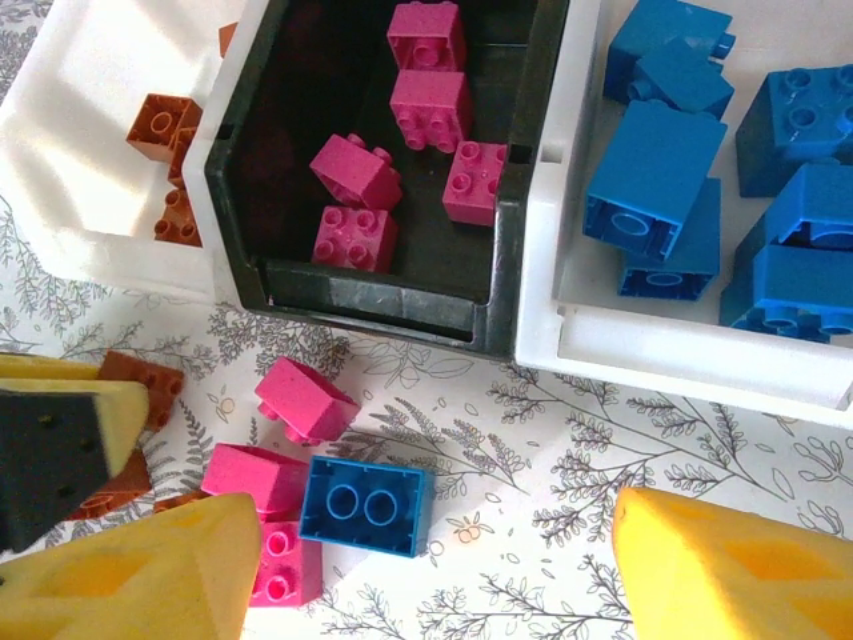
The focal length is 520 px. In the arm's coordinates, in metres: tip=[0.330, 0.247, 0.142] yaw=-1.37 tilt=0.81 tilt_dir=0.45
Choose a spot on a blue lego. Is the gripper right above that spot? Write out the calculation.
Blue lego: pixel (363, 506)
Where the gripper would land: (512, 509)
Error right in the picture ≈ -0.057 m
Error up in the picture ≈ 0.002 m
Picture right, in the arm's axes = (cos(yaw), sin(yaw)) = (cos(-1.37), sin(-1.37)) = (0.199, -0.980)
Picture up, in the arm's axes = (-sin(yaw), cos(yaw)) = (0.980, 0.199)
Move = error right × picture right + error up × picture up = -0.057 × (0.199, -0.980) + 0.002 × (0.980, 0.199) = (-0.009, 0.056) m
Goal = tip + move = (0.330, 0.247) + (-0.009, 0.056) = (0.321, 0.303) m
Distance to move = √((-0.009)² + 0.056²) = 0.057 m
Lined up (within 0.02 m)? 0.057 ≥ 0.02, so no
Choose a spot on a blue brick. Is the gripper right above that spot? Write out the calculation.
Blue brick: pixel (797, 120)
Where the gripper would land: (512, 509)
Error right in the picture ≈ 0.115 m
Error up in the picture ≈ 0.129 m
Picture right, in the arm's axes = (cos(yaw), sin(yaw)) = (cos(-1.37), sin(-1.37)) = (0.199, -0.980)
Picture up, in the arm's axes = (-sin(yaw), cos(yaw)) = (0.980, 0.199)
Move = error right × picture right + error up × picture up = 0.115 × (0.199, -0.980) + 0.129 × (0.980, 0.199) = (0.149, -0.087) m
Goal = tip + move = (0.330, 0.247) + (0.149, -0.087) = (0.479, 0.160) m
Distance to move = √(0.149² + (-0.087)²) = 0.173 m
Lined up (within 0.02 m)? 0.173 ≥ 0.02, so no
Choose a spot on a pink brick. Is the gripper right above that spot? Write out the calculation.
Pink brick: pixel (431, 100)
Where the gripper would land: (512, 509)
Error right in the picture ≈ -0.020 m
Error up in the picture ≈ 0.172 m
Picture right, in the arm's axes = (cos(yaw), sin(yaw)) = (cos(-1.37), sin(-1.37)) = (0.199, -0.980)
Picture up, in the arm's axes = (-sin(yaw), cos(yaw)) = (0.980, 0.199)
Move = error right × picture right + error up × picture up = -0.020 × (0.199, -0.980) + 0.172 × (0.980, 0.199) = (0.165, 0.054) m
Goal = tip + move = (0.330, 0.247) + (0.165, 0.054) = (0.495, 0.301) m
Distance to move = √(0.165² + 0.054²) = 0.174 m
Lined up (within 0.02 m)? 0.174 ≥ 0.02, so no
